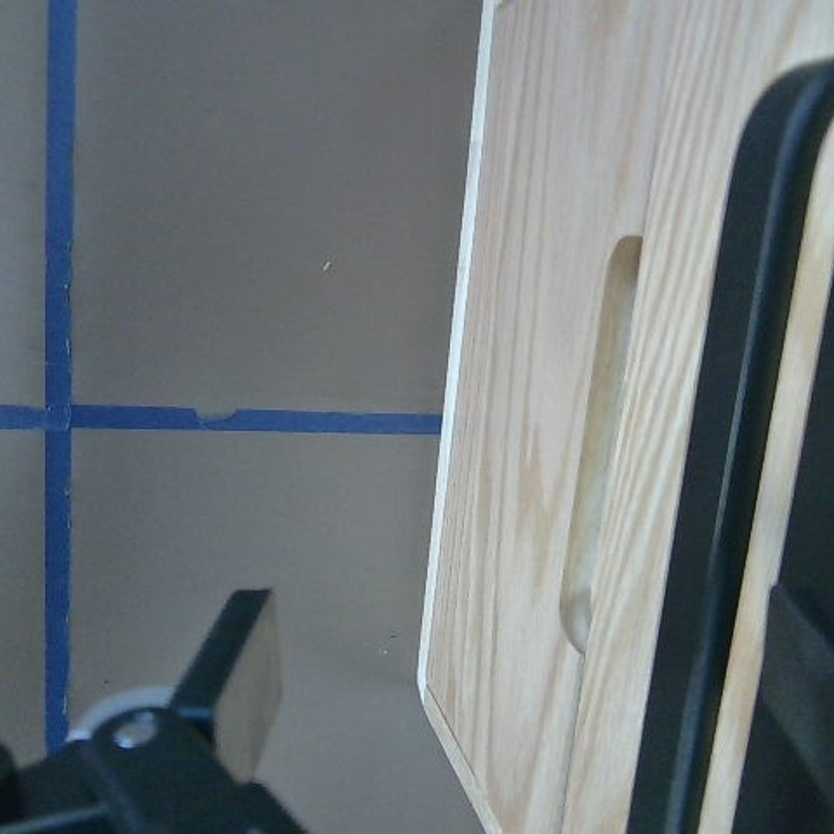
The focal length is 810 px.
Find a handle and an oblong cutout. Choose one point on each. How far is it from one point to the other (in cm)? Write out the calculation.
Handle: at (742, 436), depth ≈ 12.8 cm
Oblong cutout: at (603, 452), depth ≈ 24.1 cm
Offset in the image plane ≈ 0.8 cm
Depth offset = 24.1 − 12.8 = 11.3 cm
Distance = √(offset in the image plane² + depth offset²) = √(0.8² + 11.3²) = 11.3 cm
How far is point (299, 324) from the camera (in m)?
0.356
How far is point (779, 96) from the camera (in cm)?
12.2
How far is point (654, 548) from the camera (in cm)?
20.7
